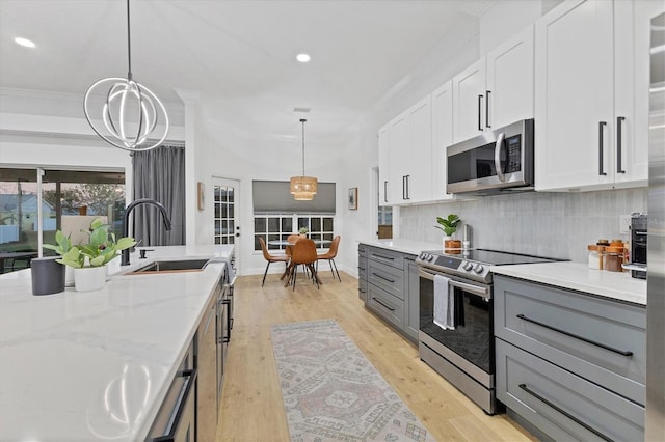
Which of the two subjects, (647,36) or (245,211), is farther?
(245,211)

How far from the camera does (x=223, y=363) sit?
2.33 m

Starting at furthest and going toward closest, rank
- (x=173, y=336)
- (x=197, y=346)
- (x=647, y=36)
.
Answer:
(x=647, y=36)
(x=197, y=346)
(x=173, y=336)

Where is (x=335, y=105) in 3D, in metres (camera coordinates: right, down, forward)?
(0.04, -1.80, 5.08)

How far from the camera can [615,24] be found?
1558mm

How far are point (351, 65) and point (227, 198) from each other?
12.2ft

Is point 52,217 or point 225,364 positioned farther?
point 52,217

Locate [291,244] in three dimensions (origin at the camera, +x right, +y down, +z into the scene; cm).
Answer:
(-71, 41, 567)

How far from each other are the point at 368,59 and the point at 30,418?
389cm

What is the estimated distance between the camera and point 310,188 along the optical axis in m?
5.61

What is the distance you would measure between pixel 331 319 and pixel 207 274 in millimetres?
2288

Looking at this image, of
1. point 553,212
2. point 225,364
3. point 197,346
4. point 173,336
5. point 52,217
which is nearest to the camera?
point 173,336

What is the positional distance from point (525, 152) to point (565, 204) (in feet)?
1.57

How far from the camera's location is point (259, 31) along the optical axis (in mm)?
3072

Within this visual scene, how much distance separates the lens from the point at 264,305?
4.40 m

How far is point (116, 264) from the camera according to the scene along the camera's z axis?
2162mm

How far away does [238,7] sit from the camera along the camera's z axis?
8.91ft

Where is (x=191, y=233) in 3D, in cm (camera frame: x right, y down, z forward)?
(-200, 18, 462)

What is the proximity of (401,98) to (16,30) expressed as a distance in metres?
4.13

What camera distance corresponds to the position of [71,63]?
3.65 m

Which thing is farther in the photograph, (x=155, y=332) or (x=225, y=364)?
(x=225, y=364)

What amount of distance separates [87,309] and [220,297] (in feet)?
3.27

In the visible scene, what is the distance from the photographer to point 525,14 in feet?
7.69
